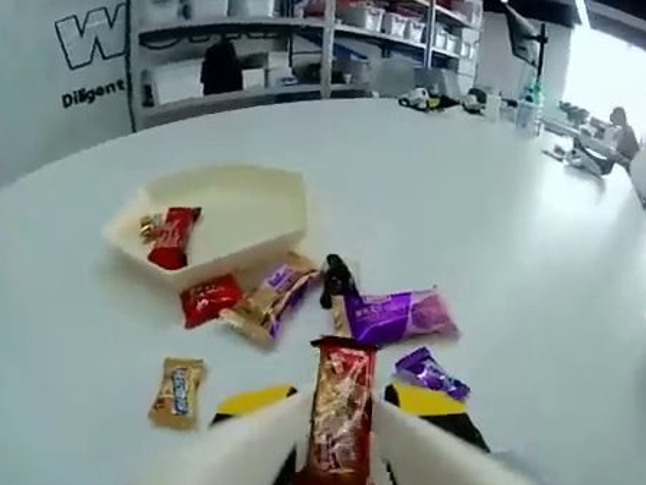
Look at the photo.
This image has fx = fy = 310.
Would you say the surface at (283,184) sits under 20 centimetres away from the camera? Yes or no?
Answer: no
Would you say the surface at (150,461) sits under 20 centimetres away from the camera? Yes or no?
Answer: yes
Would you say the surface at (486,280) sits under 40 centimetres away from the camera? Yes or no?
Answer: yes
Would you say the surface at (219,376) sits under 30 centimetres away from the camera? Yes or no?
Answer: yes
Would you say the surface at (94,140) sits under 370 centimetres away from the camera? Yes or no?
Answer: yes
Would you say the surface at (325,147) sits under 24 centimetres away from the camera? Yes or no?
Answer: no
